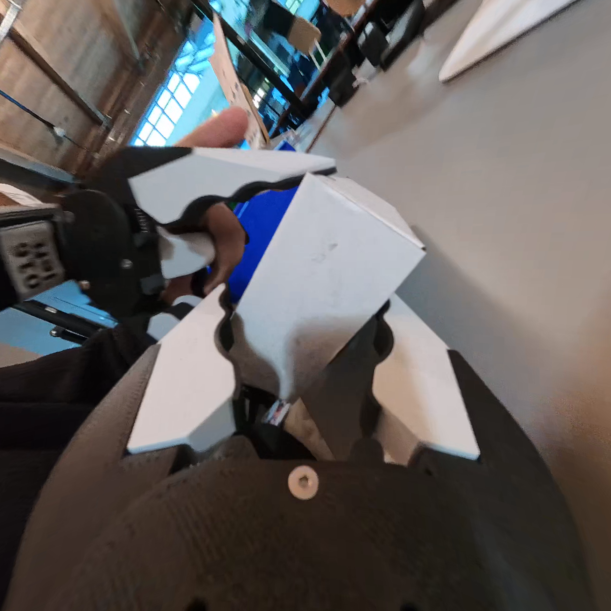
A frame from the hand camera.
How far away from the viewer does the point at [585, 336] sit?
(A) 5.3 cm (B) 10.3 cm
B
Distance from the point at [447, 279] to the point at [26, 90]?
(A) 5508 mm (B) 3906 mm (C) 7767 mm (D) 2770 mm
A
